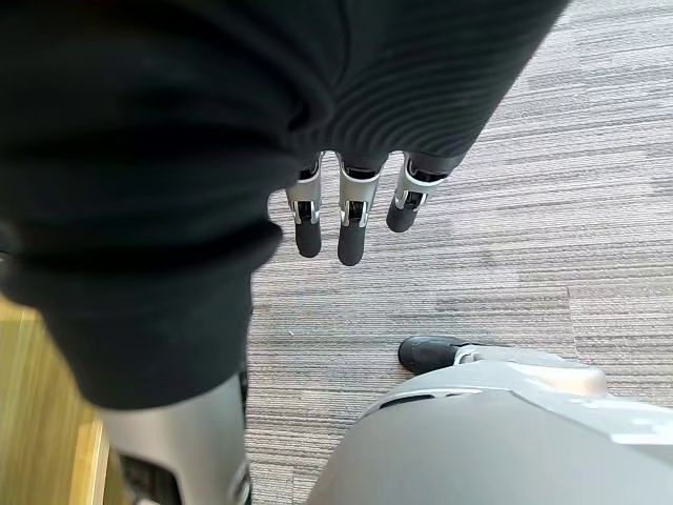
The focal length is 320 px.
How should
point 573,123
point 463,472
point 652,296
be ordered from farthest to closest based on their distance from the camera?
point 573,123 → point 652,296 → point 463,472

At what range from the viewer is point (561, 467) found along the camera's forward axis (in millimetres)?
94

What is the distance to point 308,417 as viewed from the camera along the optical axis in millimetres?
556

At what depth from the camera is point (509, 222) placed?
0.536 metres

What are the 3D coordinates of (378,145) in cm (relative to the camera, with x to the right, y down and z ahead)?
(1.3, -2.9, 7.8)

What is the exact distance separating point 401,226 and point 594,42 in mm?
710

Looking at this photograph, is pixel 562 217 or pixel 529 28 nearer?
pixel 529 28

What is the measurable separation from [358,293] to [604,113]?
52.3 centimetres

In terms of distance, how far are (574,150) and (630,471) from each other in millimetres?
606

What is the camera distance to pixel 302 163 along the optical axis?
0.064m

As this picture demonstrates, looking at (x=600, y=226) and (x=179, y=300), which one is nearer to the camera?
(x=179, y=300)

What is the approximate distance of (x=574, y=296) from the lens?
48.8 cm

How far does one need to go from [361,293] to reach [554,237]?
0.329 metres

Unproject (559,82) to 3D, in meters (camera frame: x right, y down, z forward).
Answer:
(0.420, -0.328, 0.564)

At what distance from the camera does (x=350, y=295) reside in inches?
22.92

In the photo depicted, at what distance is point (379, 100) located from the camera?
0.200ft

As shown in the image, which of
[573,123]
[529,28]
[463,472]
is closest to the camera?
[529,28]

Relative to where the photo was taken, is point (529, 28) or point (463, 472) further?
point (463, 472)

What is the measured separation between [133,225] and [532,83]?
2.446 feet

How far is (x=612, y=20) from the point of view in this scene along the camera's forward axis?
0.563 metres

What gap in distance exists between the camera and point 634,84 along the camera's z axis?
528 millimetres

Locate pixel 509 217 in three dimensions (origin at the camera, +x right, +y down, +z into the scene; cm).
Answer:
(31.1, -8.0, 53.8)

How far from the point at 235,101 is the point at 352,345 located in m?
0.548
